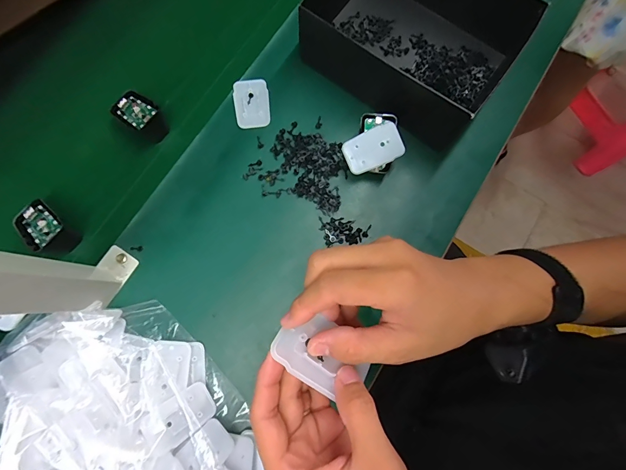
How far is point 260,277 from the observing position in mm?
401

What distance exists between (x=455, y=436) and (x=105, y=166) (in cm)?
51.8

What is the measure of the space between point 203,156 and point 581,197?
135.6 cm

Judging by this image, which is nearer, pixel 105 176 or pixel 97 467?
pixel 97 467

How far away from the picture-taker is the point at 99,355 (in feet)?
1.103

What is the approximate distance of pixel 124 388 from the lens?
1.110 ft

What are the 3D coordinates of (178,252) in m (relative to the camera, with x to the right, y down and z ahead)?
(-0.162, 0.021, 0.399)

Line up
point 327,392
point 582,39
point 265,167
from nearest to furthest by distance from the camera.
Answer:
point 327,392
point 265,167
point 582,39

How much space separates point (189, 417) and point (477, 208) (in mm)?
1115

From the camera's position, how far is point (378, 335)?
213 mm

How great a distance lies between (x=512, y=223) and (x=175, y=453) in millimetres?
1230

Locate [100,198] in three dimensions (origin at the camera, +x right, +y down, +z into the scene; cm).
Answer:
(-27.4, -4.7, 42.8)

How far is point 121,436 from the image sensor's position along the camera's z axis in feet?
1.056

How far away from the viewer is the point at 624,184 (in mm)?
1235

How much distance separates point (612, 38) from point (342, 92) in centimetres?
50.6

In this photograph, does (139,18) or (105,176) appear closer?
(105,176)

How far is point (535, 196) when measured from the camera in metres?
1.213

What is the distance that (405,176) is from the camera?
432mm

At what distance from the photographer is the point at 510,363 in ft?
0.879

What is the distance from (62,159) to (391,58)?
0.454 metres

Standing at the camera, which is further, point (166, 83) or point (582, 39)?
point (582, 39)

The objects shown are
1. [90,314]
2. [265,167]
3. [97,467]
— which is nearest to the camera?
[97,467]

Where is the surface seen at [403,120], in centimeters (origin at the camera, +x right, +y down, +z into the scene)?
(11.7, -14.8, 42.8)
